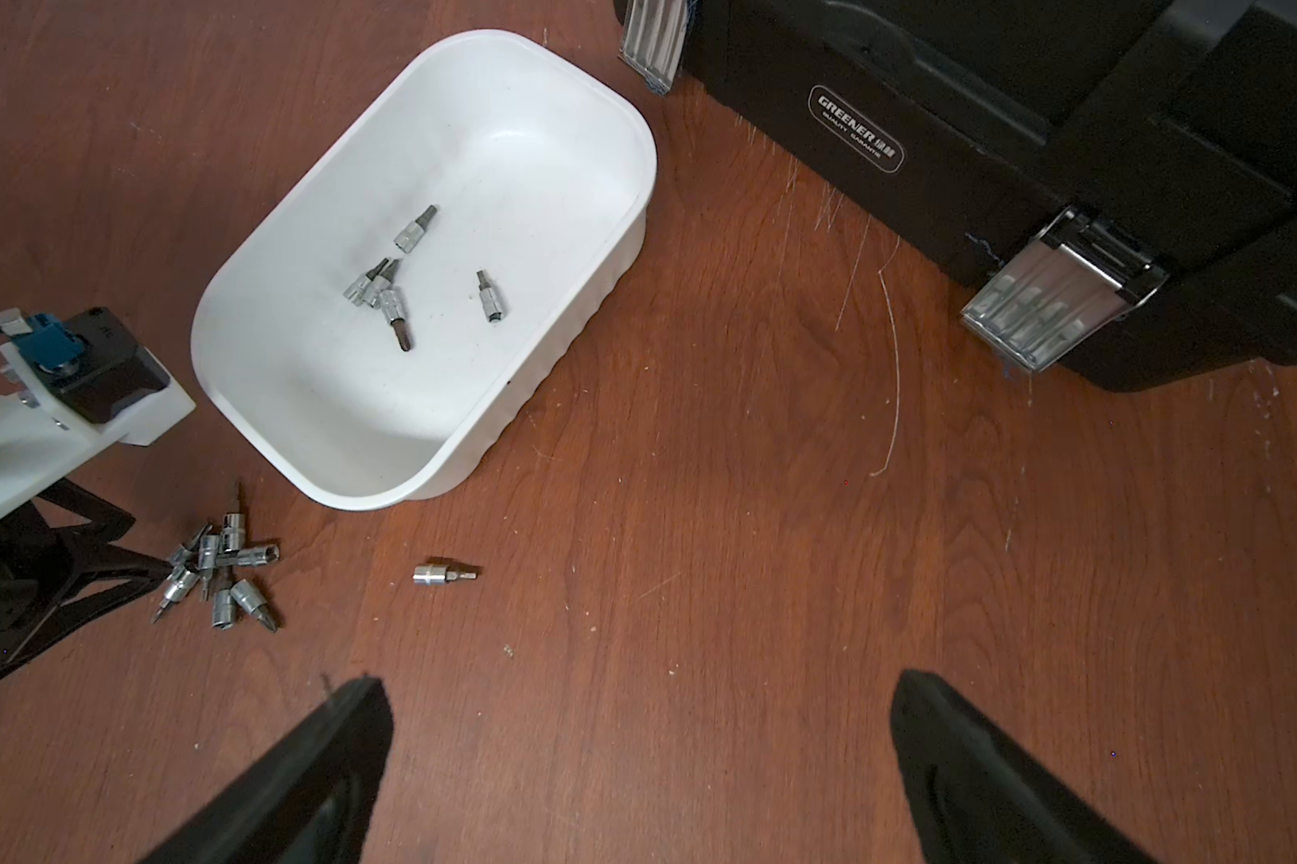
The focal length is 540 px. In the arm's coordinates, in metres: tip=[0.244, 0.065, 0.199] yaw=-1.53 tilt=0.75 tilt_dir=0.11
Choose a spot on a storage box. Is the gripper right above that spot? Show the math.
Storage box: pixel (500, 141)
Where the gripper would land: (673, 622)
Gap right in the picture ≈ -0.115 m
Gap up in the picture ≈ 0.281 m
Picture right, in the arm's axes = (cos(yaw), sin(yaw)) = (cos(-1.53), sin(-1.53)) = (0.041, -0.999)
Picture up, in the arm's axes = (-sin(yaw), cos(yaw)) = (0.999, 0.041)
Move = gap right × picture right + gap up × picture up = -0.115 × (0.041, -0.999) + 0.281 × (0.999, 0.041) = (0.276, 0.126) m
Goal = tip + move = (0.244, 0.065) + (0.276, 0.126) = (0.520, 0.191) m
Length of the move = √(0.276² + 0.126²) = 0.303 m
Lined up (within 0.02 m)? 0.303 ≥ 0.02, so no
